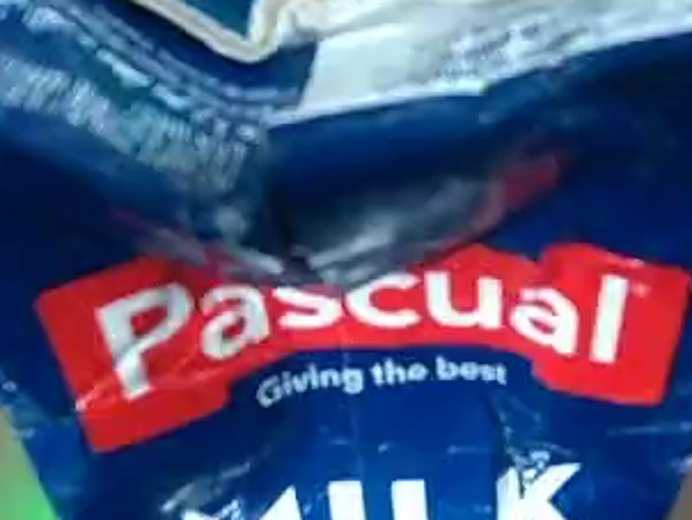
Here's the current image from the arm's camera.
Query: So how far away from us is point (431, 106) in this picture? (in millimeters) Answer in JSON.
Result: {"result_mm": 65}
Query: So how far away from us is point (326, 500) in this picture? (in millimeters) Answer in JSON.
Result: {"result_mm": 87}
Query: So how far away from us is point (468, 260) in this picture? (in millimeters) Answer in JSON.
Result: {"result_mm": 74}
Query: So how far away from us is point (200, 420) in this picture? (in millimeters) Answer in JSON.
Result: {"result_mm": 82}
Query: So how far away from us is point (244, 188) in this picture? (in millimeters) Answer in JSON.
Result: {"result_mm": 66}
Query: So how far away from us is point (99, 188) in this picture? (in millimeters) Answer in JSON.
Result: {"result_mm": 65}
